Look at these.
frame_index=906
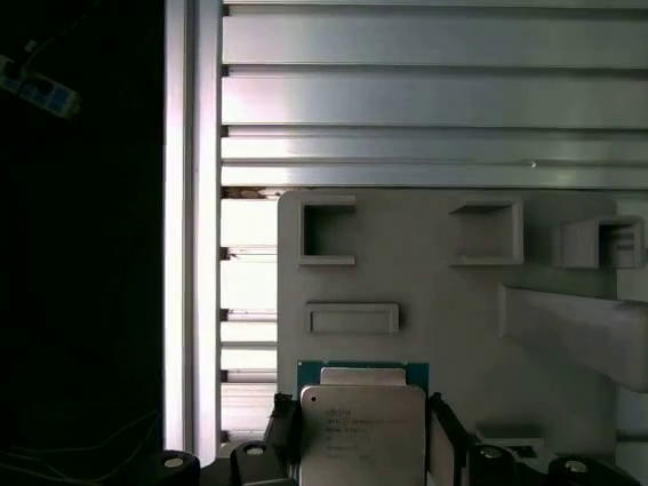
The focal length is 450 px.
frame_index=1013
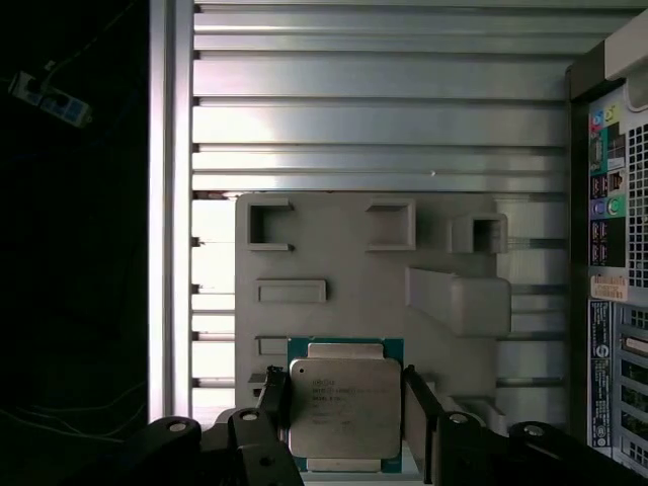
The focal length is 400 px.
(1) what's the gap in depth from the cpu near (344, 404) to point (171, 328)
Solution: 7.5 inches.
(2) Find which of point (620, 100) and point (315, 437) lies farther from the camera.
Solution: Point (620, 100).
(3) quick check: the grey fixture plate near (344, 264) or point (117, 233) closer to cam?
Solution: The grey fixture plate near (344, 264).
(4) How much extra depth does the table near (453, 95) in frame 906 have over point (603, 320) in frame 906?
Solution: 5.2 inches.
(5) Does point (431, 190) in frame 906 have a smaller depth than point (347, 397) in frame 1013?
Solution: No.
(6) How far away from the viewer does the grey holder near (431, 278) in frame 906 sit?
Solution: 11.2 inches.
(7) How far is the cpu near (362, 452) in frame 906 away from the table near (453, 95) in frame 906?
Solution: 9.2 inches.
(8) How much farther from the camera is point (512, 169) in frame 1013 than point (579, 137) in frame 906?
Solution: 1.8 inches.
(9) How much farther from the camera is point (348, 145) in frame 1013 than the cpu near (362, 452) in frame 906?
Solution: 7.6 inches.
